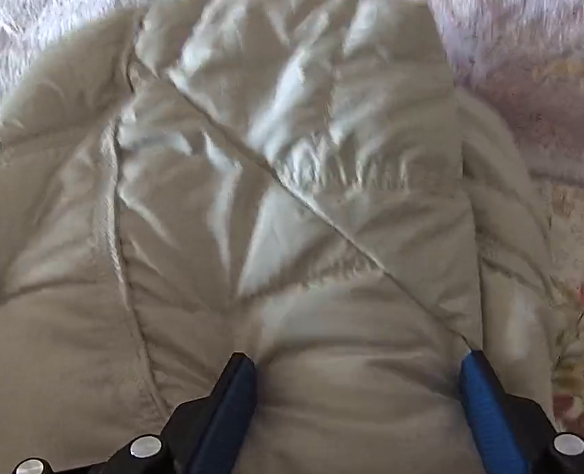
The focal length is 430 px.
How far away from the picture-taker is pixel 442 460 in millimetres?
88

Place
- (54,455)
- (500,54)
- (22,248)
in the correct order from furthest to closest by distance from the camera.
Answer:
(500,54) → (22,248) → (54,455)

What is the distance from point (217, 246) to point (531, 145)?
0.21 meters

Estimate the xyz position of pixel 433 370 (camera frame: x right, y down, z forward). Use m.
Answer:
(0.036, 0.035, 0.102)

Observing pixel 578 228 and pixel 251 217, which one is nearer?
pixel 251 217

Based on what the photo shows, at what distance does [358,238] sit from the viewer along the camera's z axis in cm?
11.7

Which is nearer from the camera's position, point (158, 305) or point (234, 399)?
point (234, 399)

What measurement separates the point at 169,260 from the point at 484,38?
0.721 feet

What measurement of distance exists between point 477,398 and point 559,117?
21.0 centimetres

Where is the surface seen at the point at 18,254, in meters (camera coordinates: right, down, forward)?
(-0.111, 0.005, 0.144)

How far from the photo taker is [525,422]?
71 millimetres

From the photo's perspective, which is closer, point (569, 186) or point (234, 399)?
point (234, 399)

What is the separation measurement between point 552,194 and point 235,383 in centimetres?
21.5

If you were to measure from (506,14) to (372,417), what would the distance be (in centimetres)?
23.9

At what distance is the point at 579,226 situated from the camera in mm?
196

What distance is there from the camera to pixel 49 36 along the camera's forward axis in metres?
0.37

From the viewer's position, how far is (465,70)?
237 mm

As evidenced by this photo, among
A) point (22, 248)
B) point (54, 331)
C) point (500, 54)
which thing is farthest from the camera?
point (500, 54)

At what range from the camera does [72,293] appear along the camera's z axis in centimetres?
12.7

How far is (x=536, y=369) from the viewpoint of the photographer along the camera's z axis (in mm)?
100

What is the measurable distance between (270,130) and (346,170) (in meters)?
0.03

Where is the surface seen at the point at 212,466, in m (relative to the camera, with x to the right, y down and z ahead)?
(-0.018, 0.046, 0.076)

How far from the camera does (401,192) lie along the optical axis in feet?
0.39
